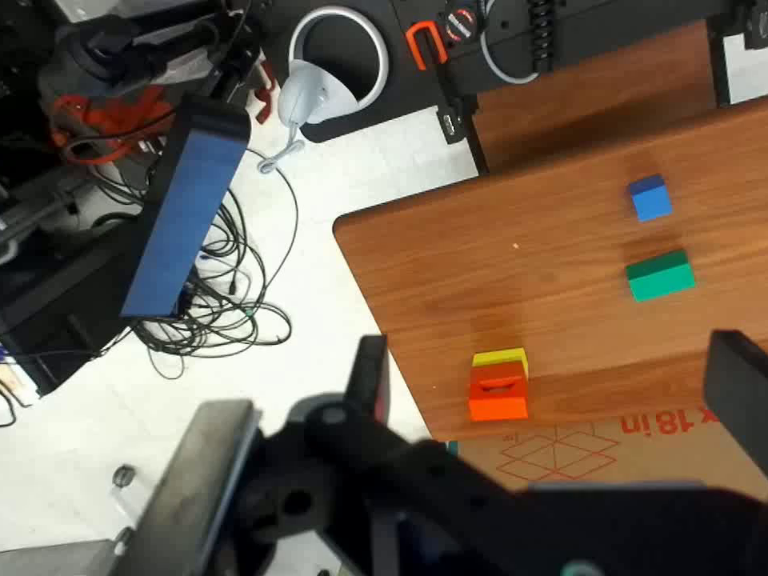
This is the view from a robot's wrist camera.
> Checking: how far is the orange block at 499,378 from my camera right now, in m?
0.68 m.
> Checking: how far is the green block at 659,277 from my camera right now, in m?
0.59 m.
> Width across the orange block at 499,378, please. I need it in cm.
7 cm.
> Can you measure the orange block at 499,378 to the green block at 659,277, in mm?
211 mm.
